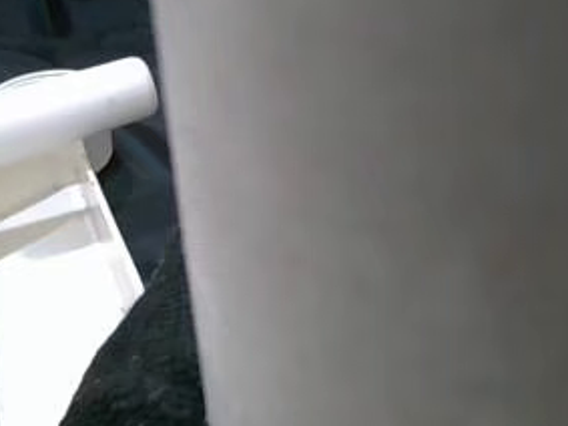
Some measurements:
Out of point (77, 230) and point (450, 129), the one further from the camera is point (77, 230).
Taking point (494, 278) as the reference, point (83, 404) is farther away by 21 millimetres.
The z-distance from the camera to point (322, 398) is 64 millimetres.
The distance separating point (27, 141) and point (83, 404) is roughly 253 millimetres.
